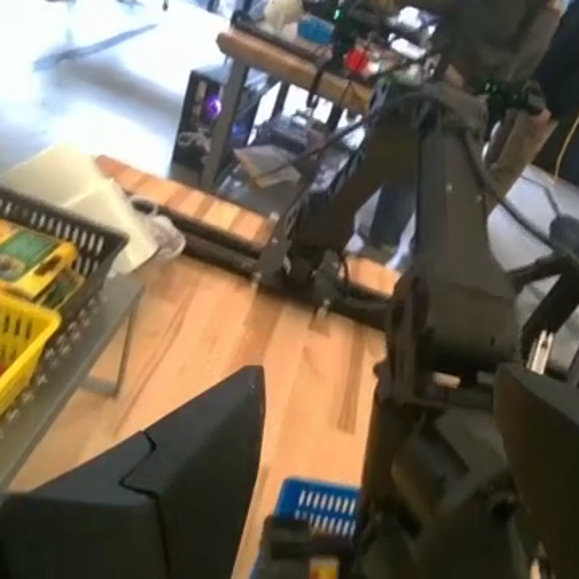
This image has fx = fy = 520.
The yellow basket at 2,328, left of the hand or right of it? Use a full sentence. To center on the yellow basket at 2,328, the arm must translate left.
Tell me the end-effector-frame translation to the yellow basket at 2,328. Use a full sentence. In the end effector's own frame, reaching the yellow basket at 2,328 takes a move of 22.5 centimetres left, 7.7 centimetres down and 20.4 centimetres forward.
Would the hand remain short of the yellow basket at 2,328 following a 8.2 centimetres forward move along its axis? Yes.
